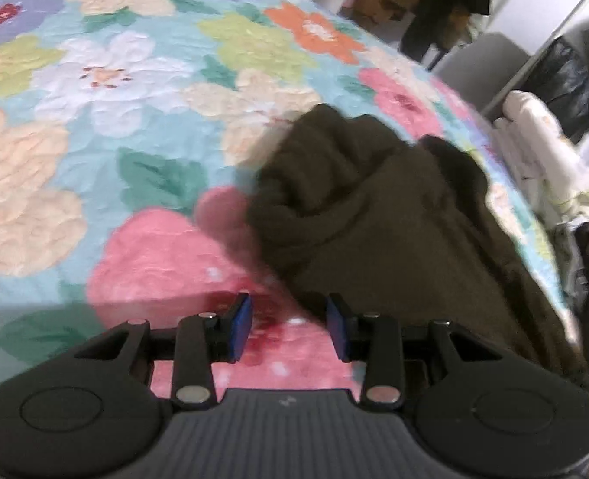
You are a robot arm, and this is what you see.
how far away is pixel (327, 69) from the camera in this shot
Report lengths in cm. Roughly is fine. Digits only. 36
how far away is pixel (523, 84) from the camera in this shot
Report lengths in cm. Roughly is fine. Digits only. 80
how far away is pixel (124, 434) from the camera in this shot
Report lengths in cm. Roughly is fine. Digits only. 5
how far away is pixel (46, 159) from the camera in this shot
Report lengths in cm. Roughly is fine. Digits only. 15
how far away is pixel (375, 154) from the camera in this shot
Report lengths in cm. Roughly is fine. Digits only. 26
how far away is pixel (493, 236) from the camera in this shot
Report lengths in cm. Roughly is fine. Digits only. 29
